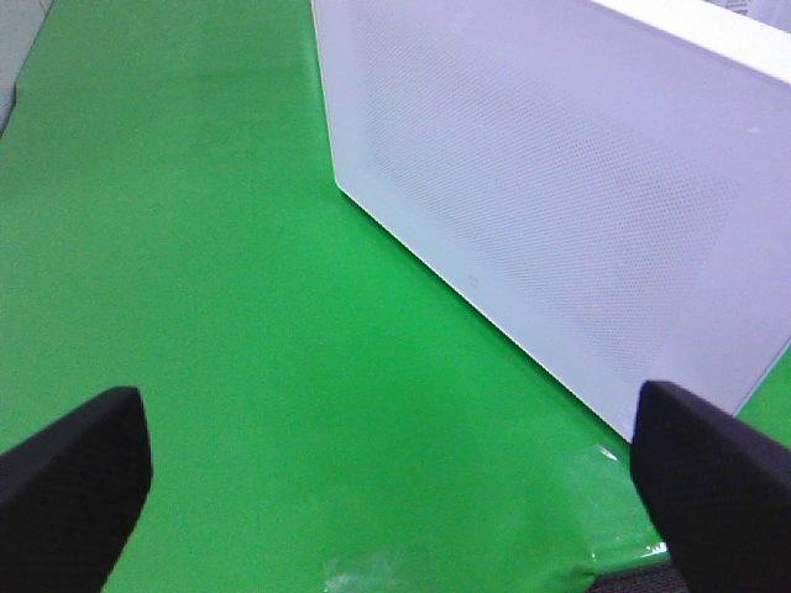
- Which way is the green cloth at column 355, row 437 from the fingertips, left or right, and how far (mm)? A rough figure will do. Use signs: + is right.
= -21
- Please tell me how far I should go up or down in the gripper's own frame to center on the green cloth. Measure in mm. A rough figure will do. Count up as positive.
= -168
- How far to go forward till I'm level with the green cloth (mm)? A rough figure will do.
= 228
